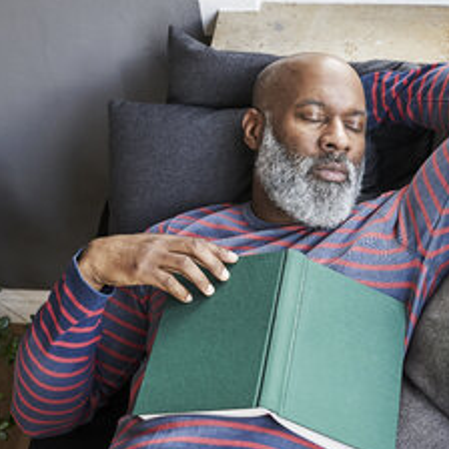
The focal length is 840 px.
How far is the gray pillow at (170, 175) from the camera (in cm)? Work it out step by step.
Endpoints: (109, 166), (251, 166)
Actual span: about 25.1 cm
Span in pixels = 251 - 109 = 142 px
Depth = focal length * actual span / span in pixels = 840 * 25.1 / 142 = 148.5 cm
